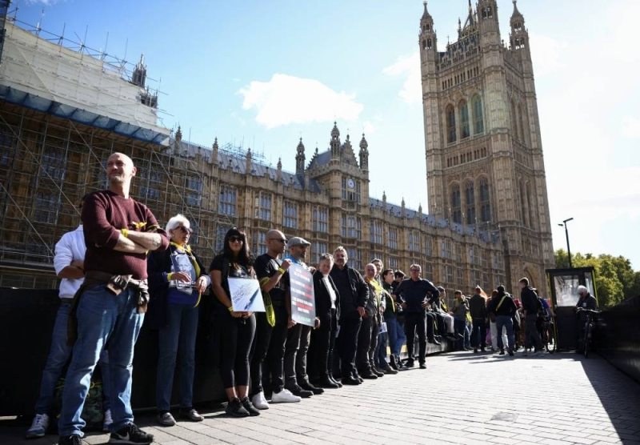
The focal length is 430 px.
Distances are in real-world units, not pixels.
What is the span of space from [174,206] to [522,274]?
164ft

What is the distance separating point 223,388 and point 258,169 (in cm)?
2976

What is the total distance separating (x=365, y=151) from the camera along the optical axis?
1575 inches

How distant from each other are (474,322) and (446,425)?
9947 mm

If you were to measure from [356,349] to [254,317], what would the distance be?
291cm

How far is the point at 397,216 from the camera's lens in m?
43.1

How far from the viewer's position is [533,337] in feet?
38.6

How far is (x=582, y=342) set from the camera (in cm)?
1170

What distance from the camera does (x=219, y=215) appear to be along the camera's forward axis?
2736cm

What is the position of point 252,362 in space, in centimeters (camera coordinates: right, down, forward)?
(-78, 161, 492)

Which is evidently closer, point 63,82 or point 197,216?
point 63,82

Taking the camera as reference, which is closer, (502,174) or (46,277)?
(46,277)

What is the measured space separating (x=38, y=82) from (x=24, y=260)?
25.2ft

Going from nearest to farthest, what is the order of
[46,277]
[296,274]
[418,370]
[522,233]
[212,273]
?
[212,273] → [296,274] → [418,370] → [46,277] → [522,233]

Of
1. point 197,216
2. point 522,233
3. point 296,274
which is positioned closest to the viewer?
point 296,274

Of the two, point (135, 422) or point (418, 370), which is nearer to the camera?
point (135, 422)

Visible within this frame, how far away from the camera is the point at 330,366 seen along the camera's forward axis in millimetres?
6555

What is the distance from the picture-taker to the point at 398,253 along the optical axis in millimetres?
42031

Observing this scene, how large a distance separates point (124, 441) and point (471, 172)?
2578 inches

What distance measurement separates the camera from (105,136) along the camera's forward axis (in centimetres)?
2061

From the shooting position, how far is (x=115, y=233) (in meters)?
2.97

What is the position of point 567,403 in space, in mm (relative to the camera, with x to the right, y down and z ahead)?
(2734, 2001, 4730)

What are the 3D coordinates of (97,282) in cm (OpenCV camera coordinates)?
(-159, 43, 306)
